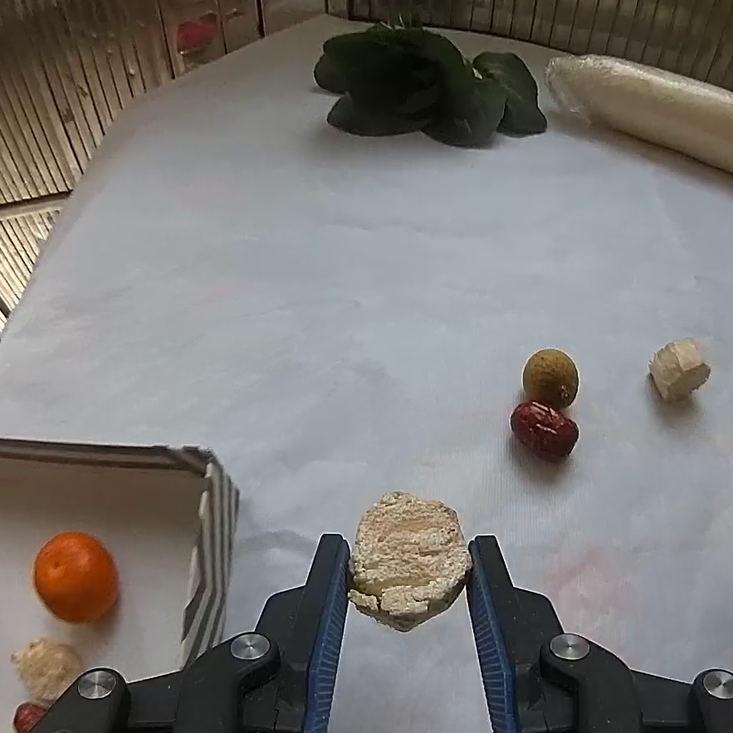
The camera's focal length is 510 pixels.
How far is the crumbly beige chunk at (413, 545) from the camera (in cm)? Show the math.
Actual span ≈ 3.1 cm
Endpoints: (390, 628), (427, 500)
Span in pixels = √((427 - 390)² + (628 - 500)²) = 133 px
Depth = focal length × actual span / span in pixels = 510 × 3.1 / 133 = 11.9 cm
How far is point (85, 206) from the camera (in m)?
0.29
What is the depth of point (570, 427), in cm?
19.0
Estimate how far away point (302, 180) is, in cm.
28.6
